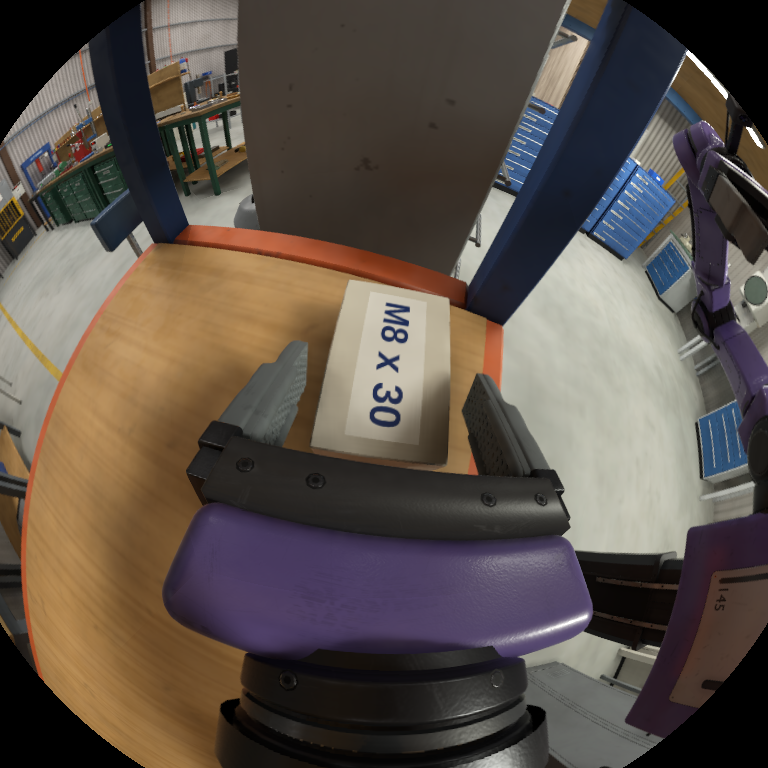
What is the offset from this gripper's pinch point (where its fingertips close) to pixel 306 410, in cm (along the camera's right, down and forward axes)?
(-6.0, 2.2, 4.0)

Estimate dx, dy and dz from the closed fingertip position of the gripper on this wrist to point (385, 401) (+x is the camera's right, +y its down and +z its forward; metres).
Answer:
(-0.003, 0.013, -0.003)

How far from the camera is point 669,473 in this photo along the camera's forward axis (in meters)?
1.294

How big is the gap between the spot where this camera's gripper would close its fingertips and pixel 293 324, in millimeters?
115

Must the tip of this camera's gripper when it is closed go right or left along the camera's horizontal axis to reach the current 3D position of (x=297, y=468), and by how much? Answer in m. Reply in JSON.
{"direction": "left", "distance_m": 0.024}

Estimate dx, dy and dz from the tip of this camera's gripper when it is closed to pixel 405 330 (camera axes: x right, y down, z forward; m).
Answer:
(0.010, -0.031, 0.018)

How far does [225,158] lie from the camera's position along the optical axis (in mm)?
1816

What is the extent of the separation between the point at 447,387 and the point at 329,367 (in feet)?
0.231

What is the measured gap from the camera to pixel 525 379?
4.555ft

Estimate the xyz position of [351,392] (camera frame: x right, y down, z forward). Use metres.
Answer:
(-0.018, 0.005, 0.150)

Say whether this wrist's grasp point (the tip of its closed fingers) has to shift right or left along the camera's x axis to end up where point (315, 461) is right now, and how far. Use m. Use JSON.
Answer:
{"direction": "left", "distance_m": 0.020}

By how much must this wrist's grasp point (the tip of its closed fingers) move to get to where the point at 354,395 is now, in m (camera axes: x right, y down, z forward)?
(-0.020, 0.009, -0.004)

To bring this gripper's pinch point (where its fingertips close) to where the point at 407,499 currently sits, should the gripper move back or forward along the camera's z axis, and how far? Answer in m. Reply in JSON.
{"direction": "back", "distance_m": 0.094}

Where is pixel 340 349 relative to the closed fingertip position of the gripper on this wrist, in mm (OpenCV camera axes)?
(-29, -17, 7)

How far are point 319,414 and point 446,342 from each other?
0.302 ft

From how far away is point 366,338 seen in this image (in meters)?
0.165

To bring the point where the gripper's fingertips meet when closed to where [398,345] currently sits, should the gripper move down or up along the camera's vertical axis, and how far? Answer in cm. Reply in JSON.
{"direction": "up", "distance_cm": 2.1}

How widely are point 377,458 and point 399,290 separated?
0.381 feet

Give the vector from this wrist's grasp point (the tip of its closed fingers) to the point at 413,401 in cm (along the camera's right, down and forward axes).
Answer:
(1.3, 1.3, 0.0)

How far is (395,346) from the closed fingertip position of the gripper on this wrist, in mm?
24
